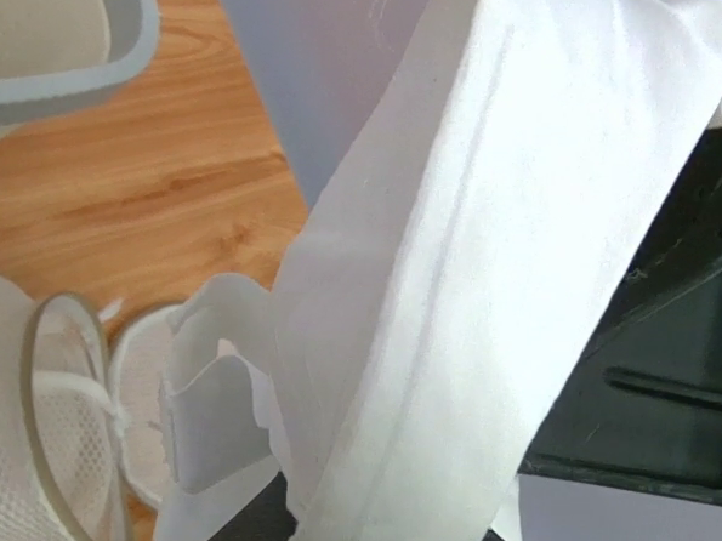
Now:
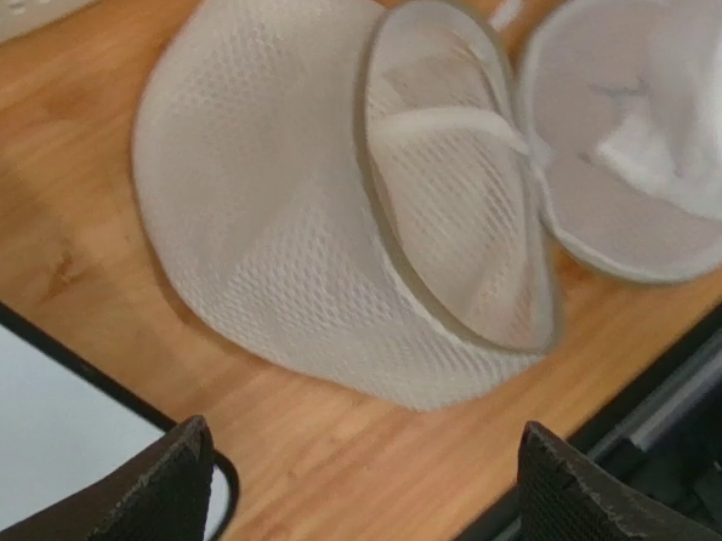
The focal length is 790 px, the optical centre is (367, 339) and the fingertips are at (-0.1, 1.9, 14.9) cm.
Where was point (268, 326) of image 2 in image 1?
out of view
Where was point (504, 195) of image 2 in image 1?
[94, 444]
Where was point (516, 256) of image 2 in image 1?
[102, 491]
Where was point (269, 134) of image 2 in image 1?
out of view
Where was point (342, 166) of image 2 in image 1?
[7, 406]
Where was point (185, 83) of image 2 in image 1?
out of view
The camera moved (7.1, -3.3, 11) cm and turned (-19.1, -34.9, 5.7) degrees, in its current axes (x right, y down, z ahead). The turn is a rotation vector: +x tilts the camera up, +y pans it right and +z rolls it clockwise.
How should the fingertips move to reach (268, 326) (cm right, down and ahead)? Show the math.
In image 1: out of view, so can't triangulate
Estimated depth ≈ 30.4 cm
Right of the camera = (x - centre x) * depth / focal length = (268 - 367) * 30.4 / 790 = -3.8 cm
Down from the camera = (y - centre y) * depth / focal length = (326 - 339) * 30.4 / 790 = -0.5 cm
From the fingertips = (right, down, depth) - fingertips = (-3.8, -0.5, 30.4) - (-0.1, 1.9, 14.9) = (-3.7, -2.4, 15.5) cm
Between the fingers? no
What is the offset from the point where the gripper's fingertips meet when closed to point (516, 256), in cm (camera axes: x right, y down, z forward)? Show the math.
In image 1: (102, 491)
Lens distortion: small
Without the rotation = (102, 491) rotated by (19.1, 34.9, -5.7) degrees = (606, 217)
Parallax in x = 606 - 516 = 90 px
Pixels from centre = 606 - 367 = 239 px
Depth = (focal length * move right - pixels from centre * move ahead) / parallax = (790 * 7.1 - 239 * 11) / 90 = (5609 - 2629) / 90 = 2980 / 90 = 33.1 cm
Right of the camera = (x - centre x) * depth / focal length = (516 - 367) * 33.1 / 790 = 6.2 cm
Down from the camera = (y - centre y) * depth / focal length = (256 - 339) * 33.1 / 790 = -3.5 cm
From the fingertips = (right, down, depth) - fingertips = (6.2, -3.5, 33.1) - (-0.1, 1.9, 14.9) = (6.3, -5.4, 18.2) cm
Between the fingers? no
